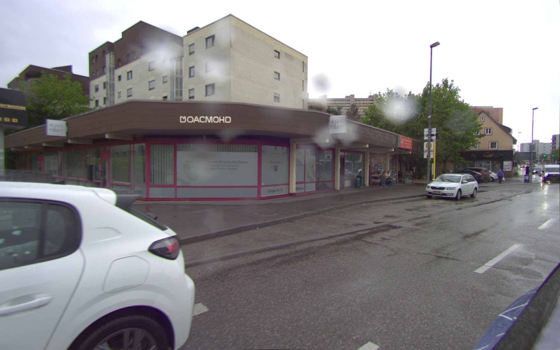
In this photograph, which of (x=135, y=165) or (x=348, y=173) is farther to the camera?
(x=348, y=173)

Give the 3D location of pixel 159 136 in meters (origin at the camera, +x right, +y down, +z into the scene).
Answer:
(-5.24, -1.49, 12.92)

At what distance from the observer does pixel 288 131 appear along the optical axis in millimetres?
12428

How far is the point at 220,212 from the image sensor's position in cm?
964

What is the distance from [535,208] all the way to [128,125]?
17.8 meters

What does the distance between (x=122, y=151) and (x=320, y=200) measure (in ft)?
33.7

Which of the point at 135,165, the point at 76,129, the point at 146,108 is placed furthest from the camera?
the point at 76,129

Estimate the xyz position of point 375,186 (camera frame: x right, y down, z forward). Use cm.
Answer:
(764, 107, 2238)

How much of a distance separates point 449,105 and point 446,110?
76 cm

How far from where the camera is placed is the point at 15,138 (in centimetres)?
2465

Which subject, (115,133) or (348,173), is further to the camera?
(348,173)

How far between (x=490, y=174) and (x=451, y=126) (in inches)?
402

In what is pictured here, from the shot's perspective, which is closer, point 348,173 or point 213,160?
point 213,160

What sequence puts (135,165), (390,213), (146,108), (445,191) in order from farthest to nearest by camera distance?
(445,191) > (135,165) > (146,108) > (390,213)

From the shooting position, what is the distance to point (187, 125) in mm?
11839

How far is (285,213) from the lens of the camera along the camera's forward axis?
367 inches

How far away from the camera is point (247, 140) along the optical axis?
1334cm

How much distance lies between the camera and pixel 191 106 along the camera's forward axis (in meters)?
11.8

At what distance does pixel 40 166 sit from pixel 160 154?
1818cm

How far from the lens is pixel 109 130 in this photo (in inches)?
494

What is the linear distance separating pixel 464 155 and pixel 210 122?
42.9 meters

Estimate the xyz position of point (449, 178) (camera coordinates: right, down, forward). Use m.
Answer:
(11.05, 0.43, 18.45)

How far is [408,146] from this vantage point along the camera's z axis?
23931mm
